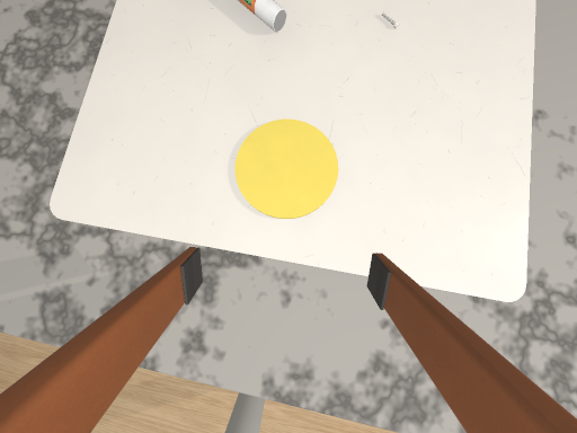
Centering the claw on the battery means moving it 17 mm to the left and 183 mm up.
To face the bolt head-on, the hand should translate 101 mm to the right and 183 mm up.
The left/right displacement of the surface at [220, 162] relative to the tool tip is 59 mm to the left.
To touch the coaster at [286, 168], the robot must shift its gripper 0 mm to the right, 48 mm up and 83 mm forward.
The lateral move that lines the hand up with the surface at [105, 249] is 156 mm to the left.
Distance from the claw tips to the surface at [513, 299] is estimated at 196 mm.
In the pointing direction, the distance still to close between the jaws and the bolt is 146 mm.
